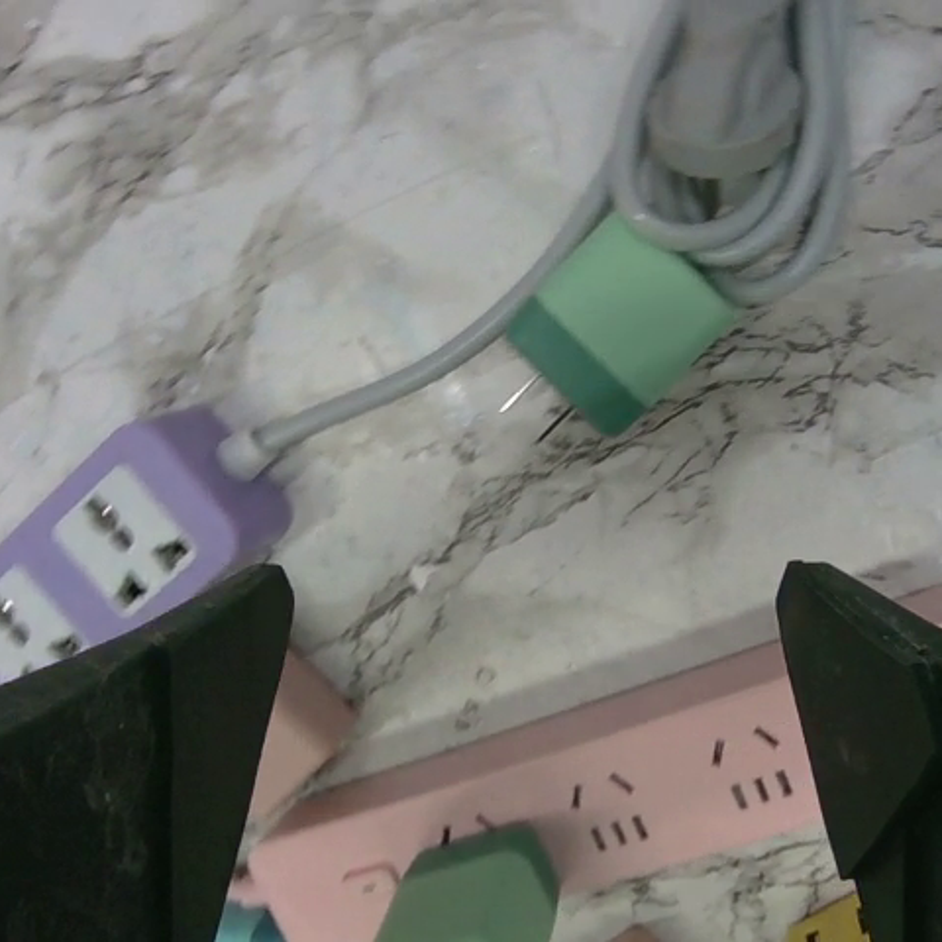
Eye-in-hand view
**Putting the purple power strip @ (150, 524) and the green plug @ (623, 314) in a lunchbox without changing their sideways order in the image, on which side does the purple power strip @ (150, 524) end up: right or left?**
left

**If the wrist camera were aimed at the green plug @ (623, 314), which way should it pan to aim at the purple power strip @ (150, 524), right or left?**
left

